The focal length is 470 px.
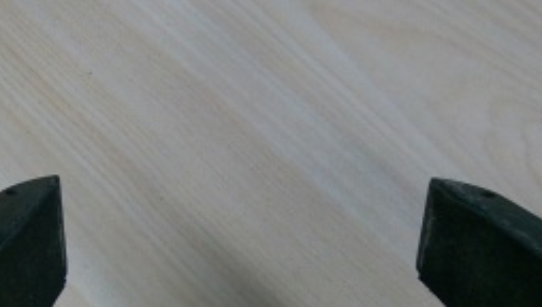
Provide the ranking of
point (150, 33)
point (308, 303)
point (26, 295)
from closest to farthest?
1. point (26, 295)
2. point (308, 303)
3. point (150, 33)

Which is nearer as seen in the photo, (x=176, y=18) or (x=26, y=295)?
(x=26, y=295)

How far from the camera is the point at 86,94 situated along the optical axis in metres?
0.160

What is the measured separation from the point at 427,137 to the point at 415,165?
0.038ft

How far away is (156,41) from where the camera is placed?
170 mm

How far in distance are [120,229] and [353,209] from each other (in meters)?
0.078

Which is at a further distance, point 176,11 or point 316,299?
point 176,11

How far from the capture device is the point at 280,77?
172 mm

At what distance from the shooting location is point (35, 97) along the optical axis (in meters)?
0.157

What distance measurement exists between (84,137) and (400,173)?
110 mm

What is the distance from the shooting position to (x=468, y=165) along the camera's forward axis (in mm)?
171

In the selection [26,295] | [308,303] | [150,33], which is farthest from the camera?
[150,33]

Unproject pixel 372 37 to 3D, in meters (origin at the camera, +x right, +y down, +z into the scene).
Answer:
(0.037, -0.043, 0.182)

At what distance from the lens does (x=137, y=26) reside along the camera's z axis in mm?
171

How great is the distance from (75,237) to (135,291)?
1.05 inches

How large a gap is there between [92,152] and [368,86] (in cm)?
10.1

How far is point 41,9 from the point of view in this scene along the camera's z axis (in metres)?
0.168

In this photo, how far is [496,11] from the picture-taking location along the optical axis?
0.631 ft

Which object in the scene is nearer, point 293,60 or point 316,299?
point 316,299

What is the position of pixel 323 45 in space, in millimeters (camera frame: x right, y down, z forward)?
(19, -40, 178)

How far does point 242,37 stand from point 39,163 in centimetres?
8.6

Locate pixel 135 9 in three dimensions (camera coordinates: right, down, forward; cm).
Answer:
(-5.2, -5.5, 17.3)

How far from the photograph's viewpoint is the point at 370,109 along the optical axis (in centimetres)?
17.3
